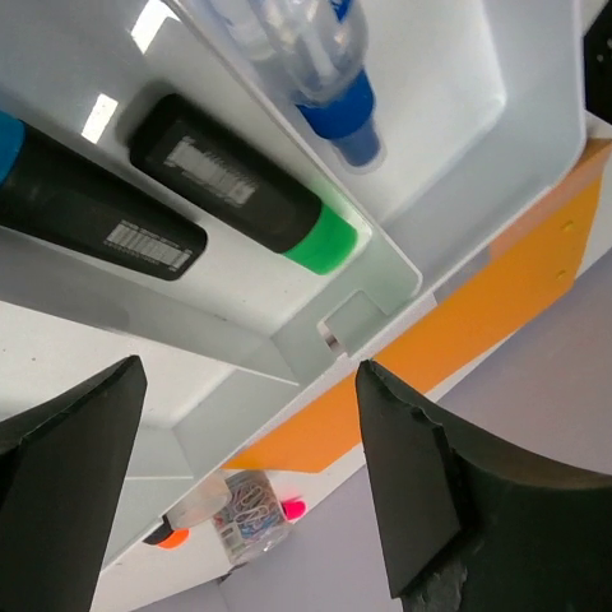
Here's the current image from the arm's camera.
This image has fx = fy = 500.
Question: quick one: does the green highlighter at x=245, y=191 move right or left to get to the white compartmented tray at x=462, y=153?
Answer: right

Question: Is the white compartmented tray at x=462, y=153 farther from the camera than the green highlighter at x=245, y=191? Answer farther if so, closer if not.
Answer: farther

